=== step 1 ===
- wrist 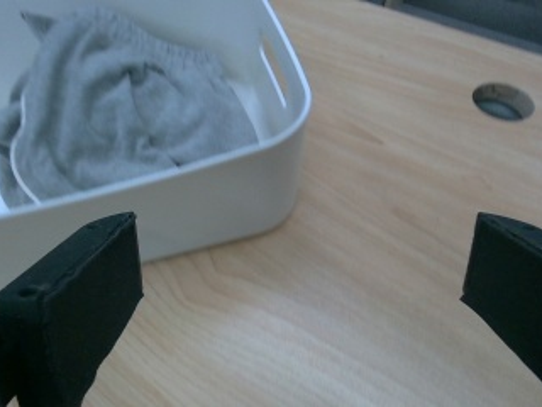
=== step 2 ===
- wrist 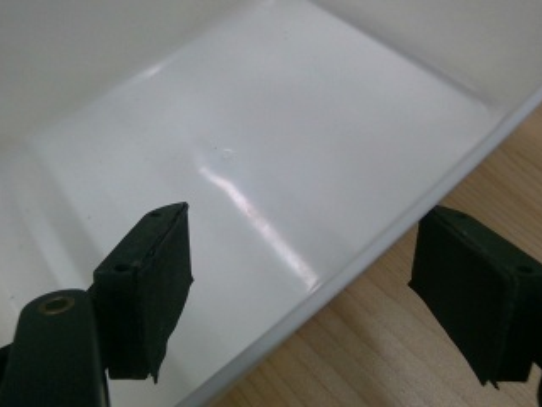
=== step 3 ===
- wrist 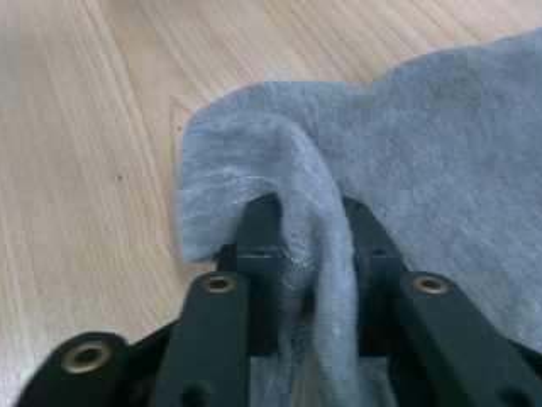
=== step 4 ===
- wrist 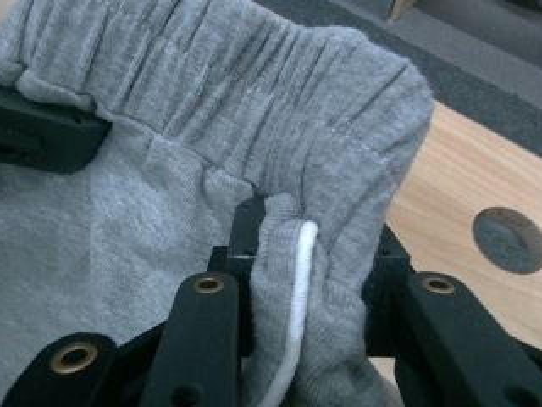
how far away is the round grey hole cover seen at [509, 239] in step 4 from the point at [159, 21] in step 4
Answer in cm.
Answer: roughly 26.0 cm
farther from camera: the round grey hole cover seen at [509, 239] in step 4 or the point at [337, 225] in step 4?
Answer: the round grey hole cover seen at [509, 239] in step 4
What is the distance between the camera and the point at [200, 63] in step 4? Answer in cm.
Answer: roughly 9.0 cm
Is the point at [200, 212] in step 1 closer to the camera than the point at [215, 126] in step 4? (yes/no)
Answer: no
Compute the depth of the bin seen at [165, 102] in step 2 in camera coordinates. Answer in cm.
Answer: roughly 22.3 cm
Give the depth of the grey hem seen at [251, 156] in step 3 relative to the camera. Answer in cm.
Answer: roughly 10.7 cm
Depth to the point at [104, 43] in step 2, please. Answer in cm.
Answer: roughly 20.8 cm
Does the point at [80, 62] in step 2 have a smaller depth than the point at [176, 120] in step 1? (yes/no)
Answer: yes
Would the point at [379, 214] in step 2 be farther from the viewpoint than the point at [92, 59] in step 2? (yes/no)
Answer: no
